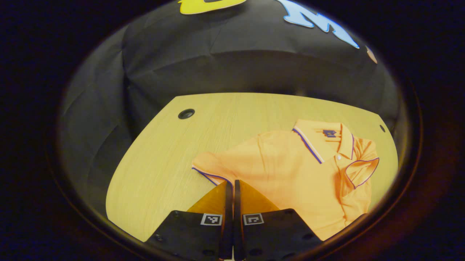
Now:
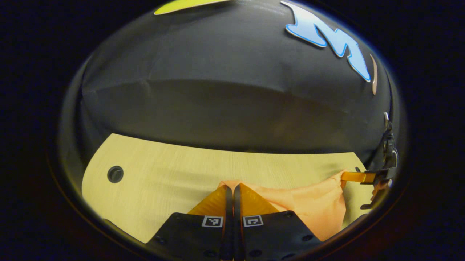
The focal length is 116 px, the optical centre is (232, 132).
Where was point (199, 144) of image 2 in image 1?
[250, 92]
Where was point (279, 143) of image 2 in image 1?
[306, 89]
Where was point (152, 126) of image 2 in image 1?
[214, 83]
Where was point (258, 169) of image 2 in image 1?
[294, 104]
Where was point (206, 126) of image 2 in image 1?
[254, 77]
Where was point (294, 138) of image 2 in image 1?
[316, 85]
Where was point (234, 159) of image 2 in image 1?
[276, 99]
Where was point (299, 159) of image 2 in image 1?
[325, 103]
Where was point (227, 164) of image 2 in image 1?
[272, 101]
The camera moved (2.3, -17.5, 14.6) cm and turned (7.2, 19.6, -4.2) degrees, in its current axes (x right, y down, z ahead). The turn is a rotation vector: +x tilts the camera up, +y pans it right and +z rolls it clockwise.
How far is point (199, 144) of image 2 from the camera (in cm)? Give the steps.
Same point in image 1: (250, 92)
Lens distortion: too large to triangulate
Depth ≈ 33.9 cm
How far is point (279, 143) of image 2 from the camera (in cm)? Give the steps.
Same point in image 1: (306, 89)
Lens distortion: too large to triangulate
Depth ≈ 35.2 cm
